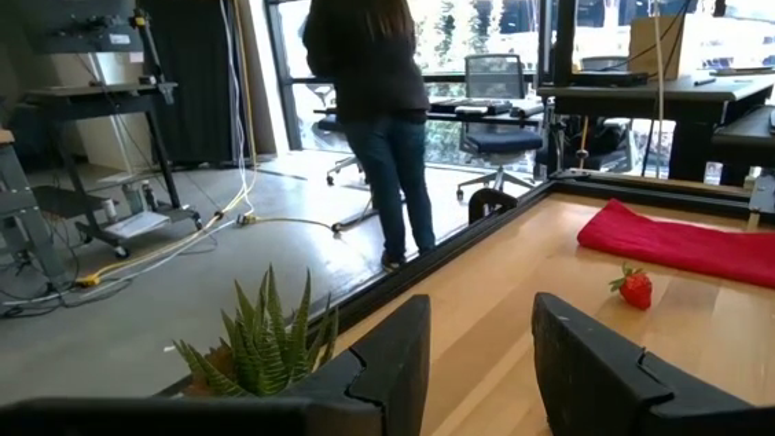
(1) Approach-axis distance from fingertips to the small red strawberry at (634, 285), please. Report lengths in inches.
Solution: 12.4
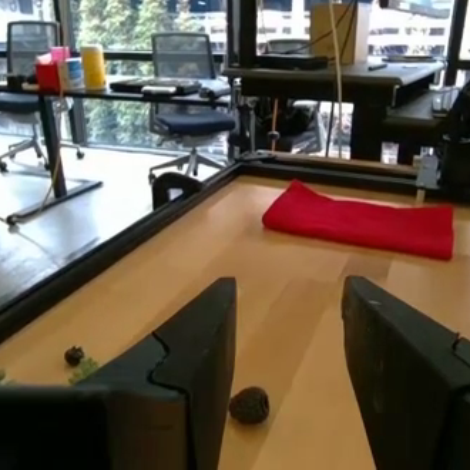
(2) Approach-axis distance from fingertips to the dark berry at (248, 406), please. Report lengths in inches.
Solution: 6.2
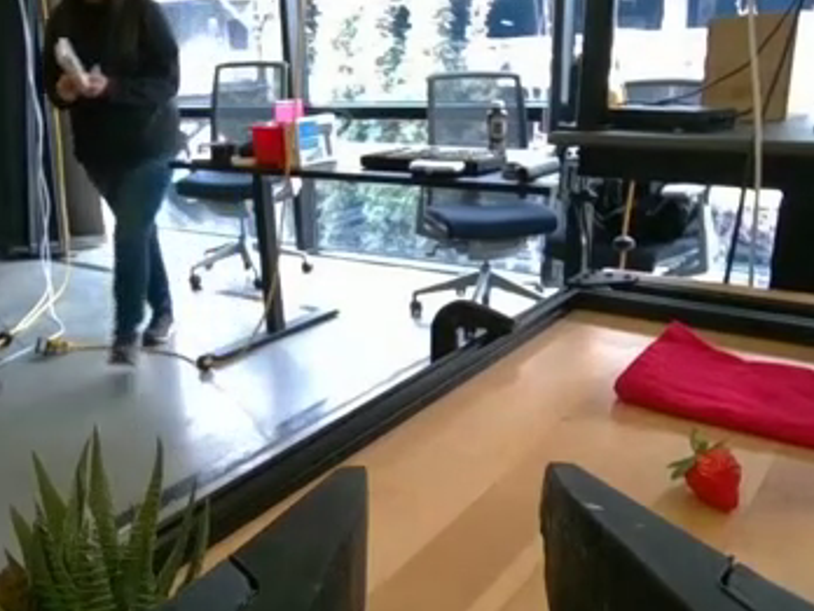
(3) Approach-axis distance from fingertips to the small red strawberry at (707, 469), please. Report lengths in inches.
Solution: 12.4
